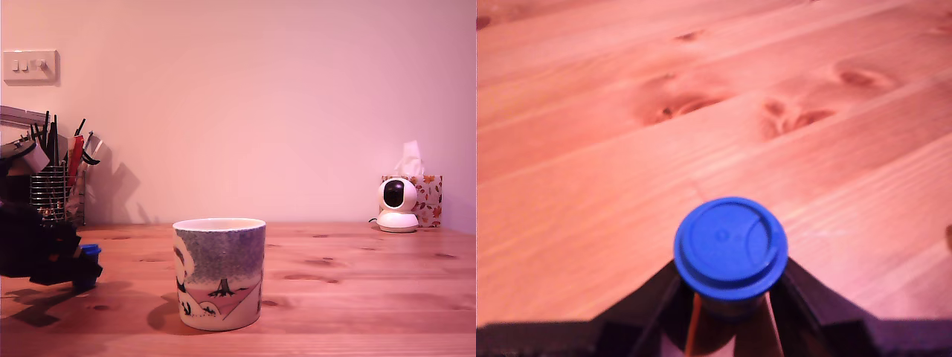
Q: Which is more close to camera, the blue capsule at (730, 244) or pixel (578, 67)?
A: Checking the blue capsule at (730, 244) against pixel (578, 67), the one with less depth is the blue capsule at (730, 244).
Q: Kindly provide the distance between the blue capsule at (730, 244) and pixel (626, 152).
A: Taking depth into account, the blue capsule at (730, 244) and pixel (626, 152) are 11.3 centimeters apart.
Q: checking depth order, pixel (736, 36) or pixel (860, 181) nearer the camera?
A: In the comparison between pixel (736, 36) and pixel (860, 181), the closer to the camera is pixel (860, 181).
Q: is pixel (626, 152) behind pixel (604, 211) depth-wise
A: yep
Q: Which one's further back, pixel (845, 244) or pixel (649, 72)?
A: Of pixel (845, 244) and pixel (649, 72), the more distant from the viewpoint is pixel (649, 72).
